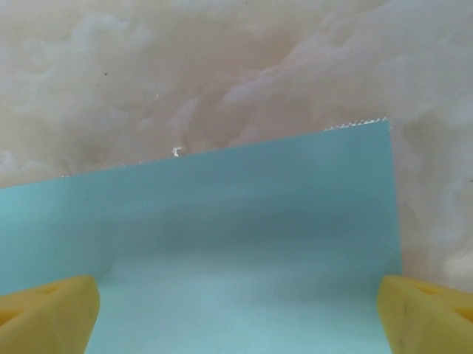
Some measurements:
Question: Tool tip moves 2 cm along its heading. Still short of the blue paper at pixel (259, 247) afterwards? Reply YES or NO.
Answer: NO.

